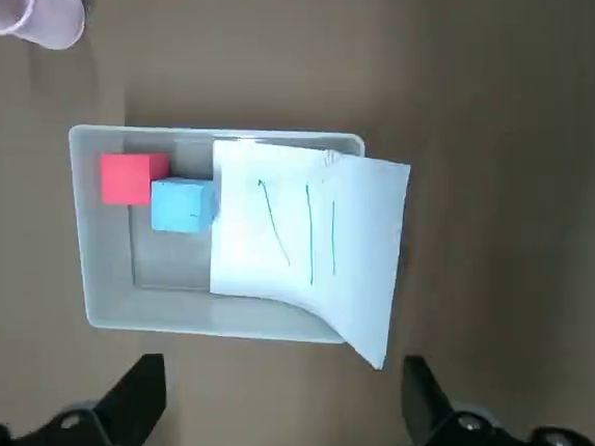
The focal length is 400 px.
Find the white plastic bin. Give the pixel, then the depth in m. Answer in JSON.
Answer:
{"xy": [207, 324], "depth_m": 0.498}

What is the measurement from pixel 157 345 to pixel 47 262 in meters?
0.20

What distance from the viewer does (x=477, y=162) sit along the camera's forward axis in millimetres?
511

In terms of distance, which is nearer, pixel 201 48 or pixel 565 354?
pixel 201 48

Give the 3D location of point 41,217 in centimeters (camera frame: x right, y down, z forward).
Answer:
(-36.2, -0.8, 57.3)

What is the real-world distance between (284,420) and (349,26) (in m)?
0.56

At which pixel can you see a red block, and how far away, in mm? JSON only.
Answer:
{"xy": [134, 178], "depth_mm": 487}

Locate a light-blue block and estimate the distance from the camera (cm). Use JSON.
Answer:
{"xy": [183, 205], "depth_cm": 49.3}

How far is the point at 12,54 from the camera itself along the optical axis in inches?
20.85

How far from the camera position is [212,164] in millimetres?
538

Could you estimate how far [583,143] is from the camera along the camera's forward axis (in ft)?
1.63

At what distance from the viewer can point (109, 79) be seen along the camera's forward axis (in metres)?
0.53

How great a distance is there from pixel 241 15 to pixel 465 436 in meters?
0.52

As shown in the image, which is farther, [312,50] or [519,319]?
[519,319]

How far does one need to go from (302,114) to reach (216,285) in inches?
10.39

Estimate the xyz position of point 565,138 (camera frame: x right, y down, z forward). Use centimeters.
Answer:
(33.7, -10.7, 49.6)

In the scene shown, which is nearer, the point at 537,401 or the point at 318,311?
the point at 318,311

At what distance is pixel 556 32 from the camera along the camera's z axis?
1.550 feet

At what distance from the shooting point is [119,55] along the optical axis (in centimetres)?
51.9

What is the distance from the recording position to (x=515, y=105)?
1.617 ft
